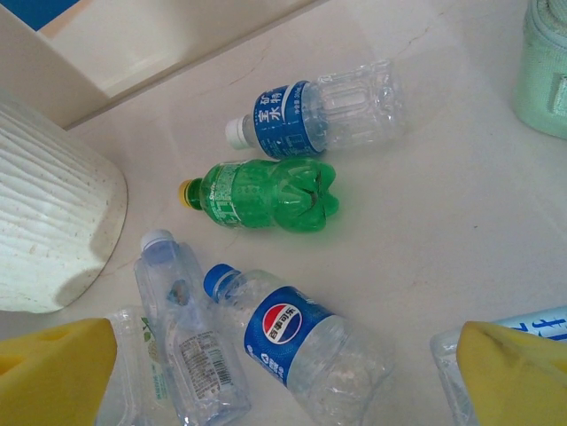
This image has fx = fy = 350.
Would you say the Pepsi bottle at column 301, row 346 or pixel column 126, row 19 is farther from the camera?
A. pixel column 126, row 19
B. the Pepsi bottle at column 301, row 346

A

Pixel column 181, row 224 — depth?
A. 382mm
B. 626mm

A

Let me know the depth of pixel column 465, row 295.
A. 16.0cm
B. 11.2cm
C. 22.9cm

C

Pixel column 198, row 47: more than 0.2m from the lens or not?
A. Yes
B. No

A

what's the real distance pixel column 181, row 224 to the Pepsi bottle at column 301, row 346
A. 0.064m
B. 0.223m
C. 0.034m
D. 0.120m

B

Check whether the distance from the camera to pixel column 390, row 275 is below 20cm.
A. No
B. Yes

A

